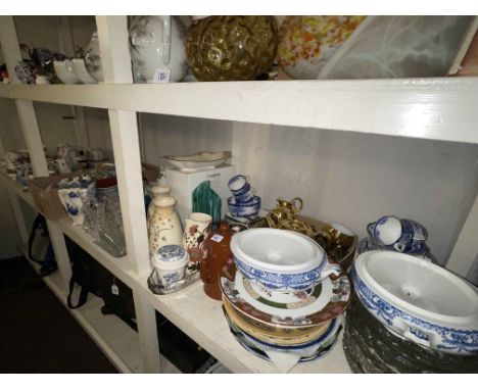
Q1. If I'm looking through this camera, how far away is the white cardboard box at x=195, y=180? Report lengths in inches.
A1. Its depth is about 37 inches.

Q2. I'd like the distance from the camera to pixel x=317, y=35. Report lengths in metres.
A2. About 0.39 metres from the camera.

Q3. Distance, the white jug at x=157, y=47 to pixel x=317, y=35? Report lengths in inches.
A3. approx 14 inches

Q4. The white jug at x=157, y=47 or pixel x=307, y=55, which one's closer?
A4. Pixel x=307, y=55 is the nearer one.

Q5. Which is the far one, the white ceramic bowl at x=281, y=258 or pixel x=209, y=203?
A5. That would be pixel x=209, y=203.

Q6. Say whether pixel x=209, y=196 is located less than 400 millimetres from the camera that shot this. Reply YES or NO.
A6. NO.

